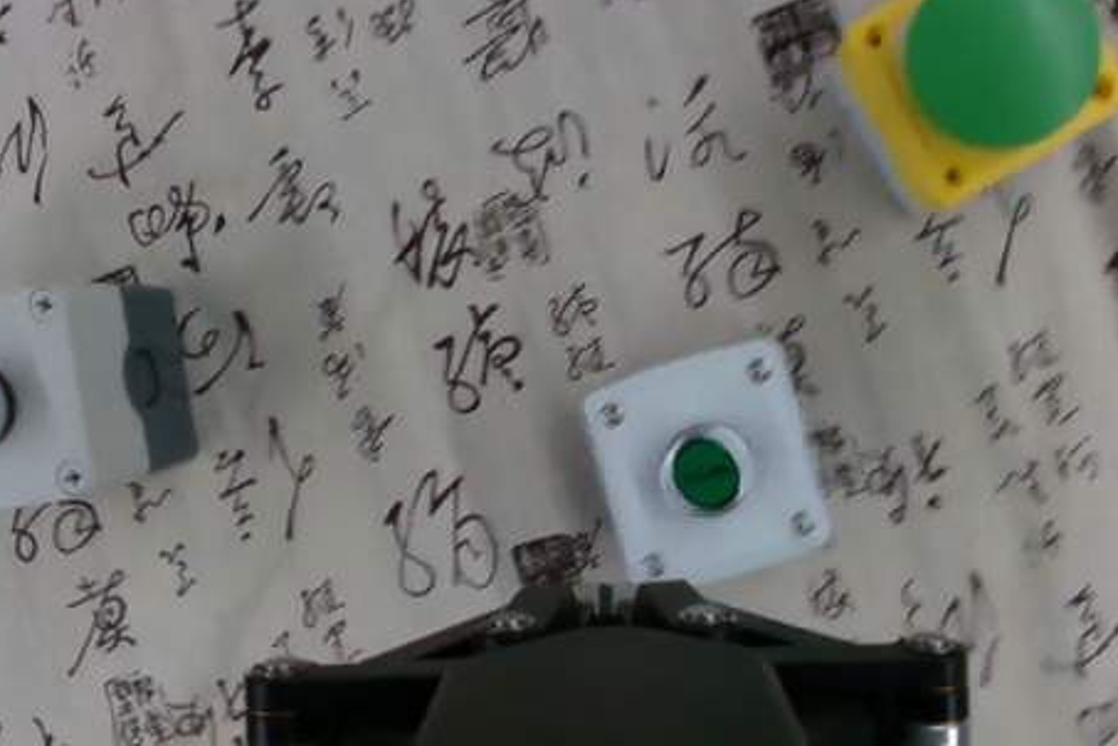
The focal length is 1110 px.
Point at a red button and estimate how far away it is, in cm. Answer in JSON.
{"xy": [28, 413], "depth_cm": 38.3}
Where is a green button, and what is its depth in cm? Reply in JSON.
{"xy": [707, 470], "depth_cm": 36.5}
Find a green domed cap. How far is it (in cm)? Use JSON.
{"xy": [988, 58], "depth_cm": 34.9}
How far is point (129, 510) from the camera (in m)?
0.466
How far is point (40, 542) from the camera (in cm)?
47.1
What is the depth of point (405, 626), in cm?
45.8
